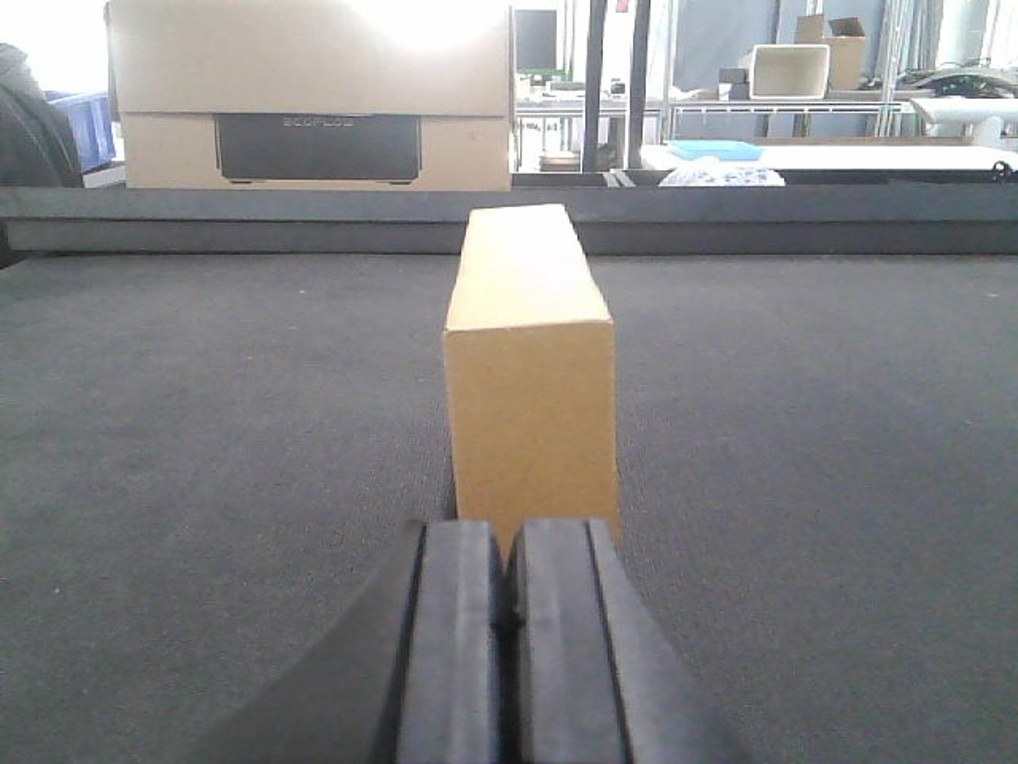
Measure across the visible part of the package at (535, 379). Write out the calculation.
Real span: about 5.4 cm
Opposite edges: (445, 386), (614, 373)
Apparent span = sqrt((614 - 445)^2 + (386 - 373)^2) = 169 px
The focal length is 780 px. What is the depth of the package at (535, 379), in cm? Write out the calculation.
Distance = focal length * real span / apparent span = 780 * 5.4 / 169 = 24.9 cm
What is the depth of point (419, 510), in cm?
42.7
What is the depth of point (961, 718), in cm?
28.9
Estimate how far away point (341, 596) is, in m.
0.369
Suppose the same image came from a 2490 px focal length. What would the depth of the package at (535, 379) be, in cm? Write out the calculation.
Distance = focal length * real span / apparent span = 2490 * 5.4 / 169 = 79.6 cm
